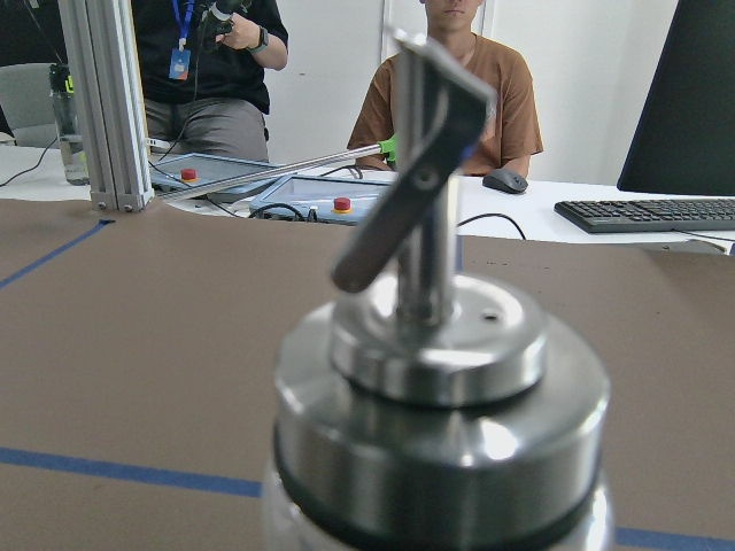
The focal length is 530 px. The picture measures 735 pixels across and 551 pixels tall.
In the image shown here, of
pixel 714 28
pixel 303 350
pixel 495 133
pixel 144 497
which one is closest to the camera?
pixel 303 350

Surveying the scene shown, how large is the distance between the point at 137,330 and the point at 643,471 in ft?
1.160

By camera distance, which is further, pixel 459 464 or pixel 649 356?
pixel 649 356

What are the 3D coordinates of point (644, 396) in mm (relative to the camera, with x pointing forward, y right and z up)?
(355, 185, -82)

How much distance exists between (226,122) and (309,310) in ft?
3.870

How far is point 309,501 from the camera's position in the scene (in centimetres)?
12.6

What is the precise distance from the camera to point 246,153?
1432 mm

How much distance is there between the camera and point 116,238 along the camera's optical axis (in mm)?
567

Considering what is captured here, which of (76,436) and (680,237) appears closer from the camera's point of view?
(76,436)

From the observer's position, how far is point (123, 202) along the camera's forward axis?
626 mm

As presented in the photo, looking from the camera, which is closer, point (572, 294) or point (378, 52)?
point (572, 294)

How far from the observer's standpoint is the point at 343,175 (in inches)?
46.51

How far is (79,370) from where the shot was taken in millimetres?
355

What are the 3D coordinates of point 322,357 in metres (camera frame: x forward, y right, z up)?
(0.136, -0.012, -0.022)

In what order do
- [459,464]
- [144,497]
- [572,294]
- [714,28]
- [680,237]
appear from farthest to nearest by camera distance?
[680,237]
[714,28]
[572,294]
[144,497]
[459,464]

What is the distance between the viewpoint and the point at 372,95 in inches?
61.76

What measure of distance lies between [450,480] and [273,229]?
52.8 centimetres

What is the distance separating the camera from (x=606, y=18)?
7.147ft

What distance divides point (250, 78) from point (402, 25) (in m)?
0.927

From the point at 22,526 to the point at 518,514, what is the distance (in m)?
0.242

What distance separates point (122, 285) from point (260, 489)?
277mm

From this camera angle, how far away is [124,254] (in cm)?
53.1

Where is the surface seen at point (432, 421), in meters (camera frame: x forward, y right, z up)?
(0.117, 0.014, -0.033)
